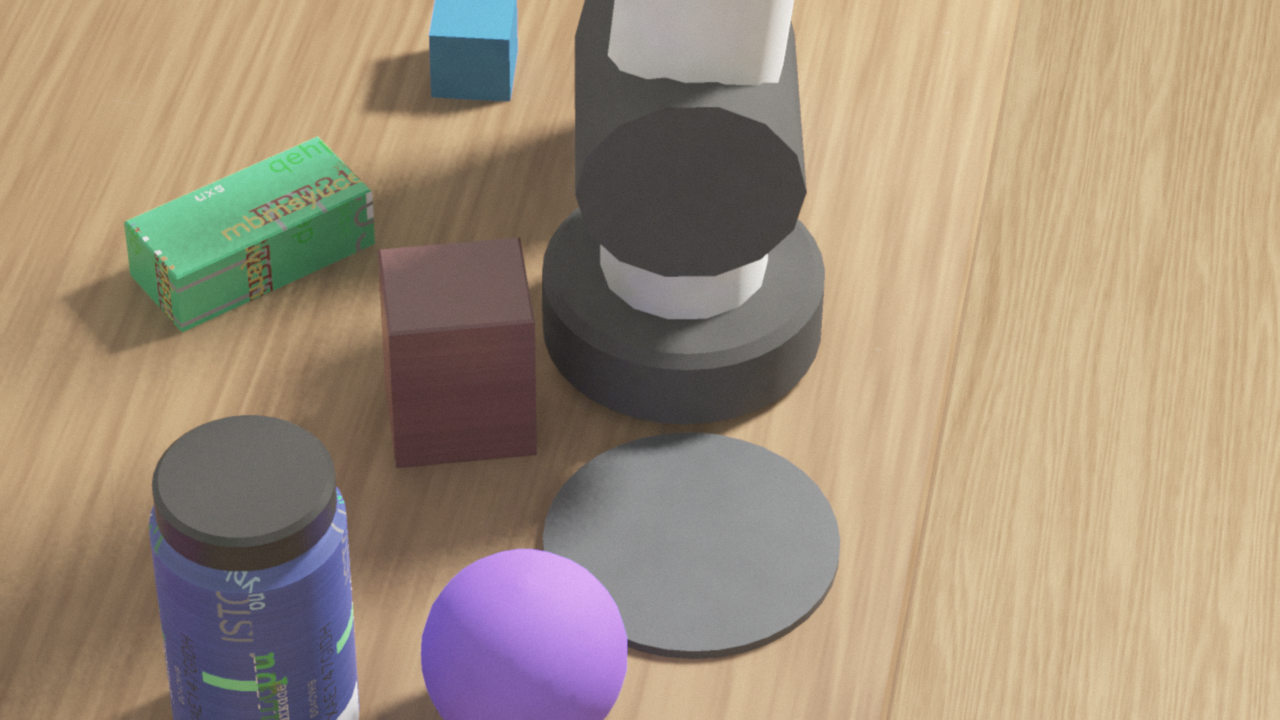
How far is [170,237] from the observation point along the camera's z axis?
1.28 metres

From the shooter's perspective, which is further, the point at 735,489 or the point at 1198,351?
the point at 1198,351

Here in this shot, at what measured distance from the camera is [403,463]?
4.046ft

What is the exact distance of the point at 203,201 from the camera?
129.3 cm

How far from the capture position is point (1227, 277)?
90.57 inches

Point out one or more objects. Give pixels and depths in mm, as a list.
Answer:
- coaster (699, 541): 1207 mm
- jar (253, 574): 1062 mm

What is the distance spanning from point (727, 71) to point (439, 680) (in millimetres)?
224

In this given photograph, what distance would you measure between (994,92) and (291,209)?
28.9 centimetres

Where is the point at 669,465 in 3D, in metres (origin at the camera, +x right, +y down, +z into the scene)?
(0.010, 0.037, 1.233)

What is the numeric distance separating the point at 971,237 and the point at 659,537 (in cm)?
19.9

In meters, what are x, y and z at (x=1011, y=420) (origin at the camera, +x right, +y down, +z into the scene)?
(0.233, 0.038, 2.204)

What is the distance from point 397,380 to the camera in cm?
120.4

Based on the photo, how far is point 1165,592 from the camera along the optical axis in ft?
6.89

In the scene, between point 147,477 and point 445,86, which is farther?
point 445,86

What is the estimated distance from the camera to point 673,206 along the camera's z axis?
1187mm

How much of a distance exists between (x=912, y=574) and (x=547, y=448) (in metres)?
0.14

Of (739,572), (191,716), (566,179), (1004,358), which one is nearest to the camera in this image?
(191,716)

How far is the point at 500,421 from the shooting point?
1.23 metres
